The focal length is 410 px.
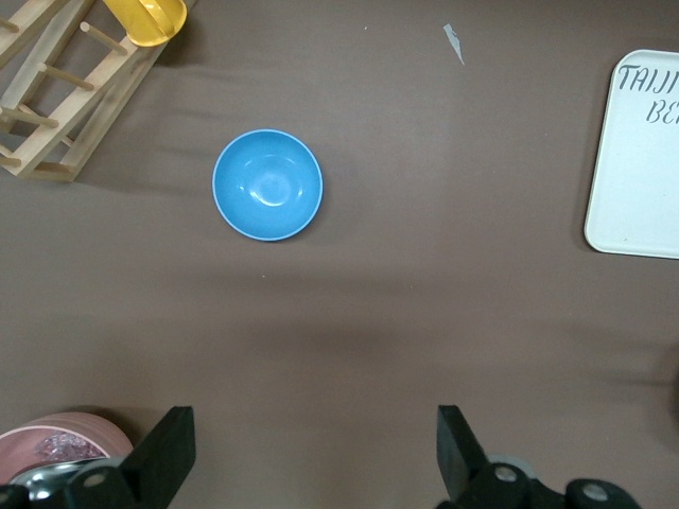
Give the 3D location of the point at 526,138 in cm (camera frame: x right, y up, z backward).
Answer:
(24.7, 16.2, -54.8)

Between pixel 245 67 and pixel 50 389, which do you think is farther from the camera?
pixel 50 389

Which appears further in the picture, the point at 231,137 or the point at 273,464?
the point at 273,464

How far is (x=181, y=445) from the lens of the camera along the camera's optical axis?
139 mm

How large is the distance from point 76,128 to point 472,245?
1.811ft

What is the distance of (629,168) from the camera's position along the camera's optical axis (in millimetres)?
554

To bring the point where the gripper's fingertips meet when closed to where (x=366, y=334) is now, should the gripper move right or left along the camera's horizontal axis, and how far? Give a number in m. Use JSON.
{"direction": "right", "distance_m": 0.044}

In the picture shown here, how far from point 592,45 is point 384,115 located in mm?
285

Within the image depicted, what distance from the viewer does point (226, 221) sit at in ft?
1.841

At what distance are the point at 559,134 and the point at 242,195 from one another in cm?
43.1

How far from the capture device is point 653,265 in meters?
0.579

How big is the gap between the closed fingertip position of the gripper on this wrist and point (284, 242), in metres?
0.418

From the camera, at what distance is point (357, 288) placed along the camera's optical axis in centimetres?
57.9

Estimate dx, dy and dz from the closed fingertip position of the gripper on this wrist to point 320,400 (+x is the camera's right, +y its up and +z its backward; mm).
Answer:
(-22, -146, -441)

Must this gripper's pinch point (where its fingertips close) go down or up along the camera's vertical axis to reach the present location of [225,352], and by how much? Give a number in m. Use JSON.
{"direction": "down", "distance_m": 0.072}

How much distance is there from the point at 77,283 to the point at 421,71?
552 mm

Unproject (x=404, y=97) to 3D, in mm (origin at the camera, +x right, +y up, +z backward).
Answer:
(81, 213, -538)

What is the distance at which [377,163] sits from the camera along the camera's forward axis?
552 millimetres

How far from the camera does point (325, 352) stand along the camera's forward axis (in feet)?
1.947

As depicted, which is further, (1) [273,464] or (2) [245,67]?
(1) [273,464]

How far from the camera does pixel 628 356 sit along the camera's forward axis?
1.970 feet

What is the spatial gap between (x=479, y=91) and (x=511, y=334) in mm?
341

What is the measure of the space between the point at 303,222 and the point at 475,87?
11.31 inches

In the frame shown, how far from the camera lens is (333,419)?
0.611m

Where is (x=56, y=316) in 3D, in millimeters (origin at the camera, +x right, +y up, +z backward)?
(-407, -82, -579)
